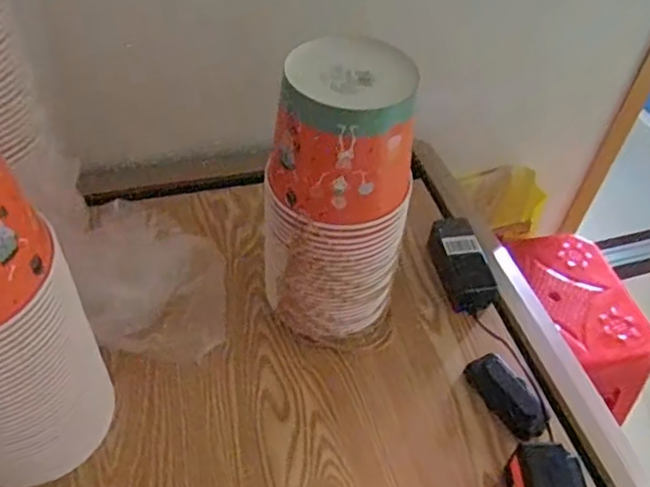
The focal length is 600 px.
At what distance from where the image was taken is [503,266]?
2.981 feet

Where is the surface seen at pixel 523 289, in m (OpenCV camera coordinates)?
(0.283, 0.065, 0.861)

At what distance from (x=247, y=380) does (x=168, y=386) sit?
0.296 ft

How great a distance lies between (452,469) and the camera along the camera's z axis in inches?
26.08

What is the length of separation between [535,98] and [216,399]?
1000 mm

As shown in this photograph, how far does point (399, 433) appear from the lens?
0.686 meters

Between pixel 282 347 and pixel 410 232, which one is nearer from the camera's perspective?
pixel 282 347

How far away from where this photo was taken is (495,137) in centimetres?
138.5

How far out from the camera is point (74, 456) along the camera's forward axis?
24.34 inches

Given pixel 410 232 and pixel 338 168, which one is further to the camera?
pixel 410 232

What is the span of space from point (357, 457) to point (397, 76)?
40.6 centimetres

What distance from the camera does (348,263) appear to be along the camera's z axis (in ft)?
2.156

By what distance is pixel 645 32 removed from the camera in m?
1.204

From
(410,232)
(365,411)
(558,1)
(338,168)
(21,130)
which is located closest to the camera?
(338,168)

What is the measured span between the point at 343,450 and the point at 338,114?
368 mm

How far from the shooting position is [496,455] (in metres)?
0.671

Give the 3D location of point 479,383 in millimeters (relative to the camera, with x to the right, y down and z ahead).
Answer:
(186, 170, 729)

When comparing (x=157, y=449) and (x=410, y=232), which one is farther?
(x=410, y=232)

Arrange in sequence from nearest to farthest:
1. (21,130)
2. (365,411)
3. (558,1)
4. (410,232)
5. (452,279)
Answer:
(21,130) → (365,411) → (452,279) → (410,232) → (558,1)

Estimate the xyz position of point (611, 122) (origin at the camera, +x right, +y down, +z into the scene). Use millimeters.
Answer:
(623, -262, 1312)

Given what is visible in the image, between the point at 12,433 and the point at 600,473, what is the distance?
24.40 inches

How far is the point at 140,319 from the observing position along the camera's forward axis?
71.7cm

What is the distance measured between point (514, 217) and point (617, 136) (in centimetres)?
36.3
